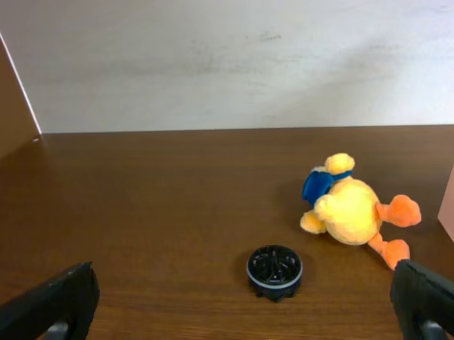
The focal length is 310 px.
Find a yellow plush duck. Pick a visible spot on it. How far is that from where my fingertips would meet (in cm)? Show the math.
Where the fingertips would meet: pixel (243, 278), depth ≈ 9.5 cm
Yellow plush duck: pixel (348, 213), depth ≈ 30.5 cm
Forward = object depth − fingertip depth = 30.5 − 9.5 = 21.0 cm
Right of the fingertips ≈ 10.1 cm
Down from the fingertips ≈ 1.1 cm
Total distance = √(forward² + right² + down²) = √(21.0² + 10.1² + 1.1²) = 23.3 cm
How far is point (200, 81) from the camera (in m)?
0.592
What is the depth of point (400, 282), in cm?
9.1
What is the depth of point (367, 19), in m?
0.509
